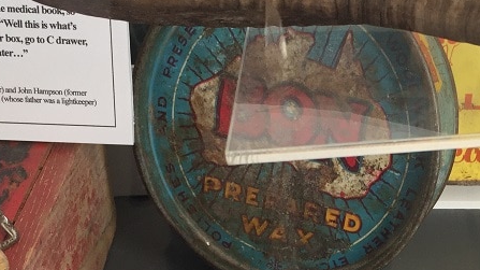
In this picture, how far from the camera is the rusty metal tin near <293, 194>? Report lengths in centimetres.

56.3 cm

